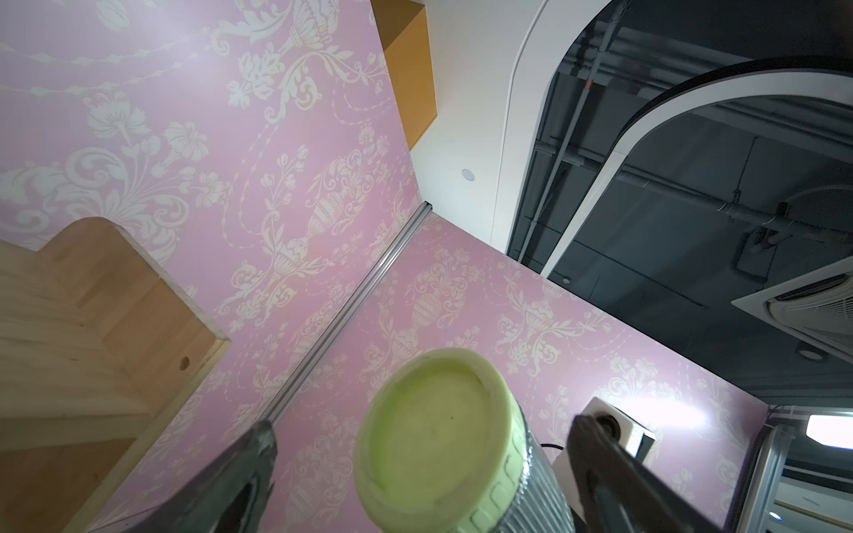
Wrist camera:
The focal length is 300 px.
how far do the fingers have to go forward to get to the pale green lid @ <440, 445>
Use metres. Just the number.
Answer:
0.022
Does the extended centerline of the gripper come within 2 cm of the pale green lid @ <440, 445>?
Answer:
no
